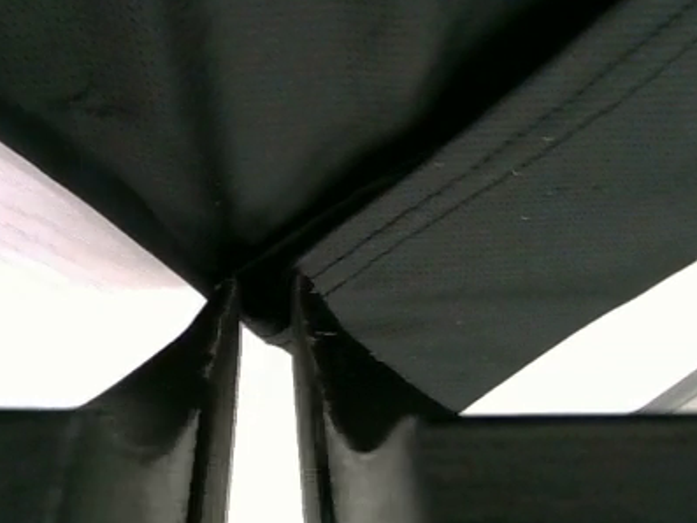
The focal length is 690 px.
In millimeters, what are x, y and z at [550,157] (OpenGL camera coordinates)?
(43, 23, -149)

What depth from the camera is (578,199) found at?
16.0cm

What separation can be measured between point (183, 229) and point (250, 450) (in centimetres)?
9.0

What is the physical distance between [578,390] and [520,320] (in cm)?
7.4

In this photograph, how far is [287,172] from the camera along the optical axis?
13.8cm

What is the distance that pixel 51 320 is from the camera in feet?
0.47

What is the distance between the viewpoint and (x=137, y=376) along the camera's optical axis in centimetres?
9.0

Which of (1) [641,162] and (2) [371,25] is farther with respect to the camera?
(1) [641,162]

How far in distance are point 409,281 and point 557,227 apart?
0.04 m

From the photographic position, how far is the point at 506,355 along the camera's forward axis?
19.8 cm

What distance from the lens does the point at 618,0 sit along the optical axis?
5.26 inches

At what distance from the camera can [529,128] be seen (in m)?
0.14

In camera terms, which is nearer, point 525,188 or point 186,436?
point 186,436

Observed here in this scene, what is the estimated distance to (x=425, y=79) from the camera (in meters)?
0.14

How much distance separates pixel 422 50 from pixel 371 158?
0.03 meters

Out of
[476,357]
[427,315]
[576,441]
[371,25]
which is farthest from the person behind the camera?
[476,357]

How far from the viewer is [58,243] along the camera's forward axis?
0.13m

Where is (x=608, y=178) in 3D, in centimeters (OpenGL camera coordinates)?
(5.8, 1.9, -15.9)

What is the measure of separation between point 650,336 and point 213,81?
0.18m

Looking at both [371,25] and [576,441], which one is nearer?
[576,441]

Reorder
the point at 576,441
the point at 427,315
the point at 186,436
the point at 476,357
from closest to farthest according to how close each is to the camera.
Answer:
the point at 576,441 < the point at 186,436 < the point at 427,315 < the point at 476,357

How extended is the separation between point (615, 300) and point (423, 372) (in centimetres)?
5.6

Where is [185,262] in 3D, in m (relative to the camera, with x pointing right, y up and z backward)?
(-0.035, 0.000, -0.143)
